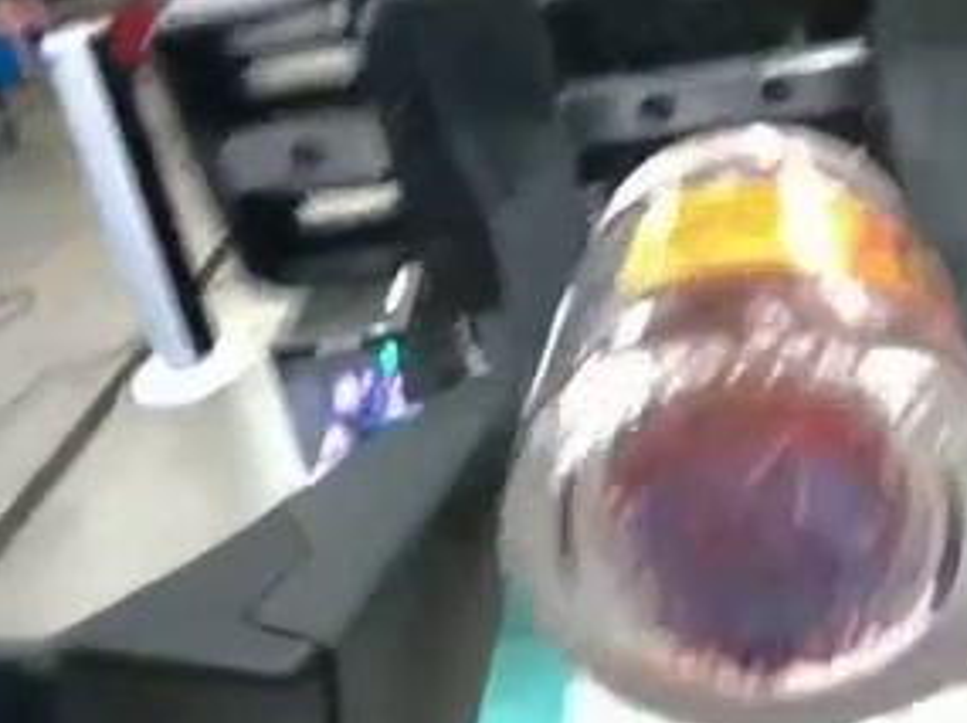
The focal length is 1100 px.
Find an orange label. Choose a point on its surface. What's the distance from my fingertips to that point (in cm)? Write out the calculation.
Where the fingertips would meet: at (750, 429), depth ≈ 11.0 cm
Orange label: at (744, 225), depth ≈ 8.8 cm
Ahead = object depth - fingertip depth = 8.8 - 11.0 = -2.2 cm
Right of the fingertips ≈ -0.2 cm
Down from the fingertips ≈ -2.0 cm
Straight-line distance = sqrt(ahead^2 + right^2 + down^2) = sqrt((-2.2)^2 + (-0.2)^2 + (-2.0)^2) = 3.0 cm
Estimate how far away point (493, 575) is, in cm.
9.4
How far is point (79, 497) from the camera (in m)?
2.499
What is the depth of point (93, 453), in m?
2.659
